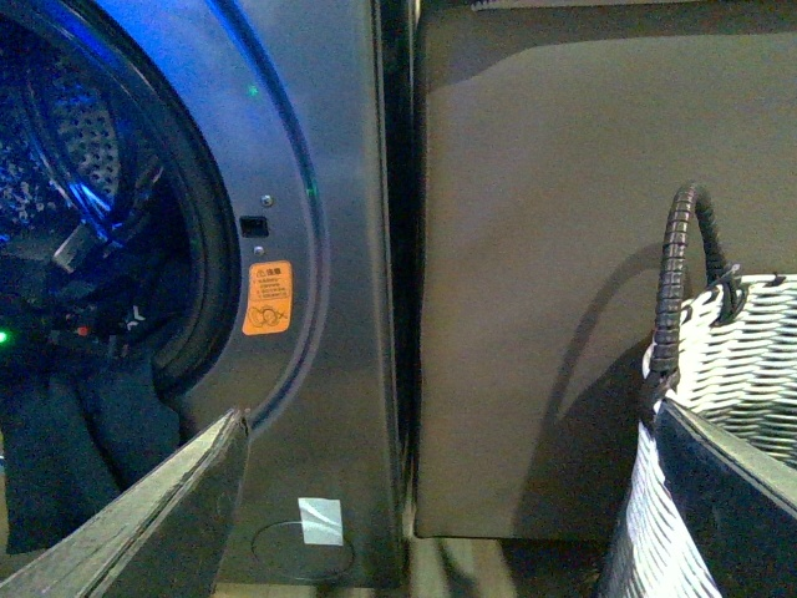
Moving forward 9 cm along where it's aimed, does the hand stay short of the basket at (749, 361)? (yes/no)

Yes

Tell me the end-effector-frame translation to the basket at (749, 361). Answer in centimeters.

You'd move 22.4 cm right, 12.7 cm down and 18.9 cm forward.

